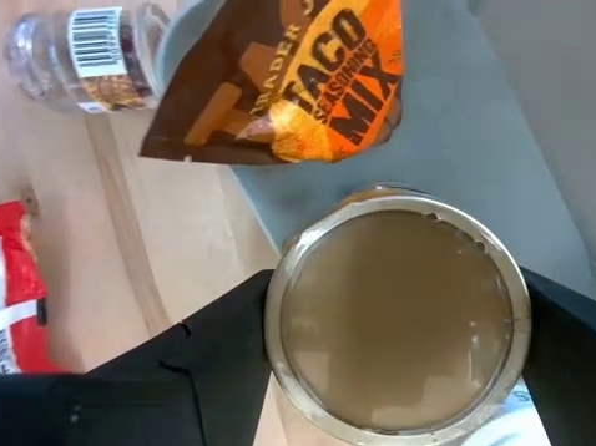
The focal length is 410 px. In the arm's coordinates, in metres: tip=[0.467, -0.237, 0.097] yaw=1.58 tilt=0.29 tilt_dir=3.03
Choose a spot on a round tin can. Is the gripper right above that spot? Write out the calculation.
Round tin can: pixel (397, 325)
Where the gripper would land: (399, 291)
Error right in the image ≈ -0.003 m
Error up in the image ≈ -0.003 m
Image right, in the arm's axes = (cos(yaw), sin(yaw)) = (cos(1.58), sin(1.58)) = (-0.009, 1.000)
Image up, in the arm's axes = (-sin(yaw), cos(yaw)) = (-1.000, -0.009)
Move = error right × image right + error up × image up = -0.003 × (-0.009, 1.000) + (-0.003) × (-1.000, -0.009) = (0.003, -0.003) m
Goal = tip + move = (0.467, -0.237) + (0.003, -0.003) = (0.470, -0.240) m
Distance to move = √(0.003² + (-0.003)²) = 0.004 m
Lined up (within 0.02 m)? 0.004 < 0.02, so yes
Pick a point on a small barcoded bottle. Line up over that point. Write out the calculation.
Small barcoded bottle: pixel (81, 56)
Where the gripper would land: (399, 291)
Error right in the image ≈ -0.114 m
Error up in the image ≈ 0.077 m
Image right, in the arm's axes = (cos(yaw), sin(yaw)) = (cos(1.58), sin(1.58)) = (-0.009, 1.000)
Image up, in the arm's axes = (-sin(yaw), cos(yaw)) = (-1.000, -0.009)
Move = error right × image right + error up × image up = -0.114 × (-0.009, 1.000) + 0.077 × (-1.000, -0.009) = (-0.076, -0.115) m
Goal = tip + move = (0.467, -0.237) + (-0.076, -0.115) = (0.391, -0.352) m
Distance to move = √((-0.076)² + (-0.115)²) = 0.138 m
Lined up before moving (within 0.02 m)? 0.138 ≥ 0.02, so no
